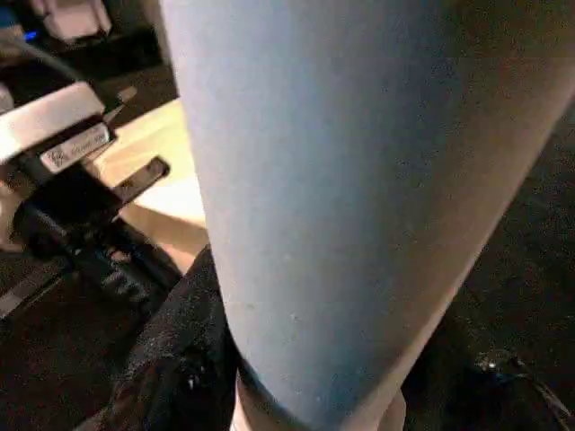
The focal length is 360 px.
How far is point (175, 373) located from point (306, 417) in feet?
0.107

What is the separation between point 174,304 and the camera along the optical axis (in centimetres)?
7.8

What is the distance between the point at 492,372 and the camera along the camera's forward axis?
6.7cm

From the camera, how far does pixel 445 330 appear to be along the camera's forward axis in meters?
0.077

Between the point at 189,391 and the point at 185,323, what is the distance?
0.53 inches

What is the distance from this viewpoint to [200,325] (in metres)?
0.074

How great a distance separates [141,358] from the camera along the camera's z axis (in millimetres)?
66

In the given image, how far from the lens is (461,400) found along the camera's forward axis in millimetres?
72

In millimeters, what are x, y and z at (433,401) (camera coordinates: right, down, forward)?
(34, 42, 80)

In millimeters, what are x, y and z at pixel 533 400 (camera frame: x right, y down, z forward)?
(44, 32, 62)

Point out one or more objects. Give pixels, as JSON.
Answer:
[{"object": "leg", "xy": [341, 180]}]

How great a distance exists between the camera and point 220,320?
0.077 m

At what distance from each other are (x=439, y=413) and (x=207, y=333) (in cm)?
5.4

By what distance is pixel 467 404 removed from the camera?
0.232ft
